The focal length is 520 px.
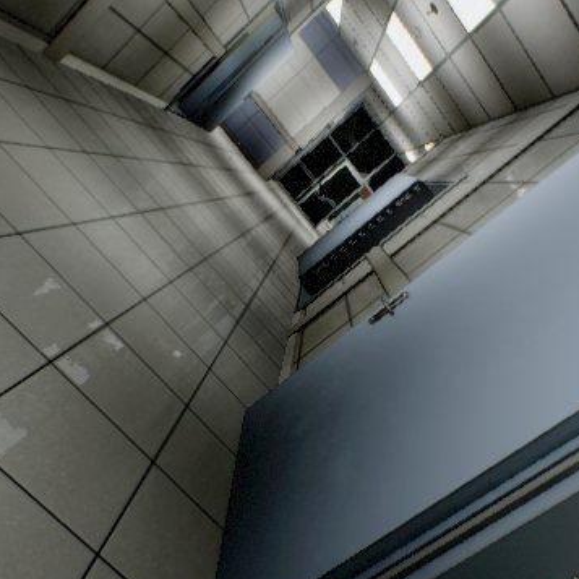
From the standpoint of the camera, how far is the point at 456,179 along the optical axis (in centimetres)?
533

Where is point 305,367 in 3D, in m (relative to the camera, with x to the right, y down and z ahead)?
(0.09, 0.41, 2.62)

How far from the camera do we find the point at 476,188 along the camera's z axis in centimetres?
435

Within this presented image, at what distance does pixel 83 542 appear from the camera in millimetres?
1351

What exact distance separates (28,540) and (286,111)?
12443mm

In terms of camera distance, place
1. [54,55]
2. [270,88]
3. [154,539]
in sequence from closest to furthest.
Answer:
[154,539] → [54,55] → [270,88]

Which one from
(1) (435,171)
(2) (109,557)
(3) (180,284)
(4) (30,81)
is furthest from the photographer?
(1) (435,171)

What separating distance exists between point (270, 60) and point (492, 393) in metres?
8.69

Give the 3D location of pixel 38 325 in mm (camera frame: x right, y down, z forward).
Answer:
(-898, 140, 1890)

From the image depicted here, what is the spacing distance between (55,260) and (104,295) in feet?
0.83

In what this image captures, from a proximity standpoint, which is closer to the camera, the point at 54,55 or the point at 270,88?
the point at 54,55

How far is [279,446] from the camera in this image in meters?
2.08

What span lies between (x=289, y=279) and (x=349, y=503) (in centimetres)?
540

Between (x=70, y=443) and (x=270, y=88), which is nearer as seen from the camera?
(x=70, y=443)

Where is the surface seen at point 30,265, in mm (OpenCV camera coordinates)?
(-1026, -80, 2127)

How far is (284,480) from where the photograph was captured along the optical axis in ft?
5.96

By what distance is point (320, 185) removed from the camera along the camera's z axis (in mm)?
15854

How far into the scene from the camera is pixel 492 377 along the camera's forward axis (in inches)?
57.8

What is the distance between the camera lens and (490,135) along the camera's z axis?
6.33 meters

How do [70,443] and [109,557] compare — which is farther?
[70,443]

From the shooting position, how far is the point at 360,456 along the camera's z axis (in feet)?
5.26

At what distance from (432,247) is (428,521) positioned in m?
2.83

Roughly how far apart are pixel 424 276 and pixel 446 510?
1424 millimetres
